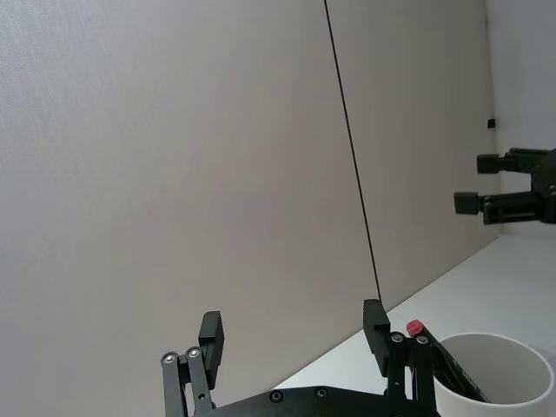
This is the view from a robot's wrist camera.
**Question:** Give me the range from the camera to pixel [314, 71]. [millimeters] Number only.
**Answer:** 472

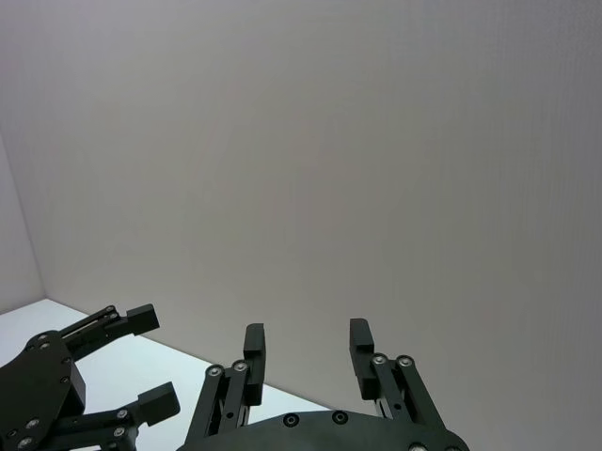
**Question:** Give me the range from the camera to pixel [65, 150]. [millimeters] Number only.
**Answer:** 604

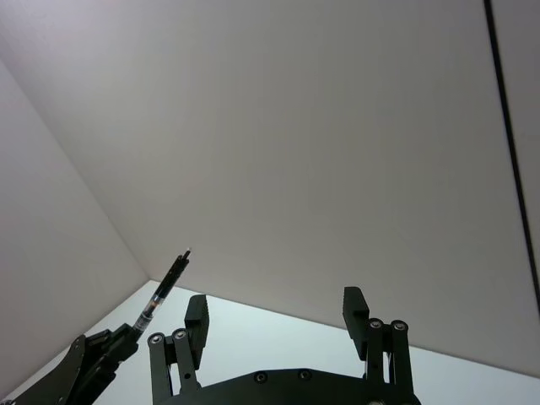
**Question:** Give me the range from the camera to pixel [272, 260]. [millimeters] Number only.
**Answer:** 542

